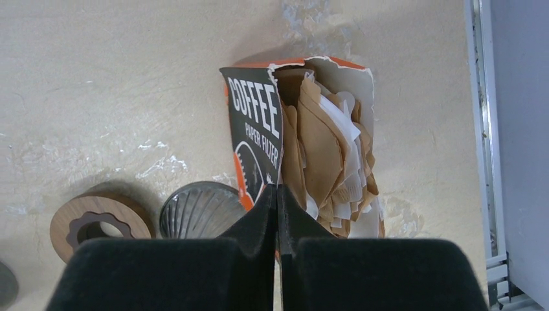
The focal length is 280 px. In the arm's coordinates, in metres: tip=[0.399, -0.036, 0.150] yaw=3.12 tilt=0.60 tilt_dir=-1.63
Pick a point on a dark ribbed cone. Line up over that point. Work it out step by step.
Dark ribbed cone: pixel (202, 208)
Going straight down, the gripper lands at: (275, 134)
Offset right in the picture: about -0.077 m
Offset up in the picture: about -0.079 m
Picture right, in the arm's axes = (cos(yaw), sin(yaw)) = (cos(3.12), sin(3.12)) = (-1.000, 0.022)
Picture up, in the arm's axes = (-sin(yaw), cos(yaw)) = (-0.022, -1.000)
Move = offset right * picture right + offset up * picture up = -0.077 * (-1.000, 0.022) + (-0.079) * (-0.022, -1.000) = (0.079, 0.077) m
Target = tip + move = (0.399, -0.036) + (0.079, 0.077) = (0.478, 0.041) m
Length of the move = sqrt(0.079^2 + 0.077^2) = 0.110 m
Lined up to begin with (within 0.02 m)? 0.110 >= 0.02, so no
